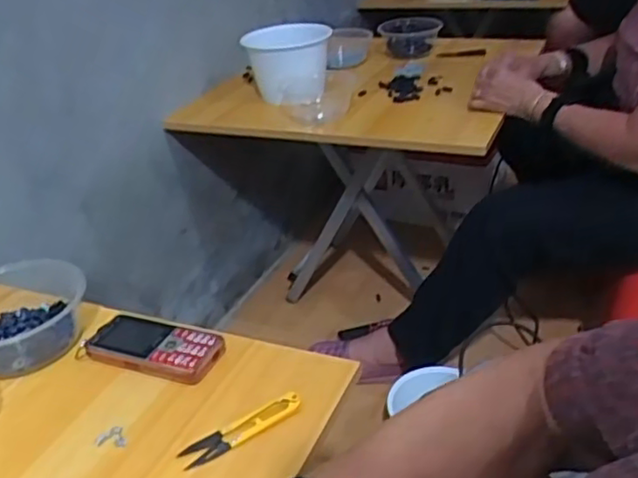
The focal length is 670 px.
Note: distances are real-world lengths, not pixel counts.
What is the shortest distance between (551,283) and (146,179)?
816 millimetres

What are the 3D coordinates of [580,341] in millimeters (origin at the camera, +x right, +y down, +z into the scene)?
(153, 60, 392)

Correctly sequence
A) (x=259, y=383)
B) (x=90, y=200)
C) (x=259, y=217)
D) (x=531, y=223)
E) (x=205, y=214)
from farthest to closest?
(x=259, y=217) > (x=205, y=214) > (x=90, y=200) > (x=531, y=223) > (x=259, y=383)

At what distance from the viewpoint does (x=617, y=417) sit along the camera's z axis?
35.0cm

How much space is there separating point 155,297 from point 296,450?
0.87 meters

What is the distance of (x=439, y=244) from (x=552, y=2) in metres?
0.84

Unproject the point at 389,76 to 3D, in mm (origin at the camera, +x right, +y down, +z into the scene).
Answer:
(140, -322, 1322)

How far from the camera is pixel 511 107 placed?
106.5 cm

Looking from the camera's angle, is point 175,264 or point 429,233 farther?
point 429,233

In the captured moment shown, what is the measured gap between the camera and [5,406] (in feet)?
1.96

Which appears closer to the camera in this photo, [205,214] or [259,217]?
[205,214]

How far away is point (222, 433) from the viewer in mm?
545

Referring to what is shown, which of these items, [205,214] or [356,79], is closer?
[356,79]

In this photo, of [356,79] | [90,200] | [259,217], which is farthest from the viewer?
[259,217]

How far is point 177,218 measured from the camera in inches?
54.25

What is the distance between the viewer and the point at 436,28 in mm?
1400

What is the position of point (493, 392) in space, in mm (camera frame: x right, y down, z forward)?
(104, 91, 397)

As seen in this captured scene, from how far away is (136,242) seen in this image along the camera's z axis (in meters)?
1.25

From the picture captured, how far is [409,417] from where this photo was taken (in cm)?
39.7

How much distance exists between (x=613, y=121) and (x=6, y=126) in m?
0.87

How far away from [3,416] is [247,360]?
0.715ft

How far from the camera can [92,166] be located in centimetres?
113.4

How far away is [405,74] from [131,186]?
570 millimetres
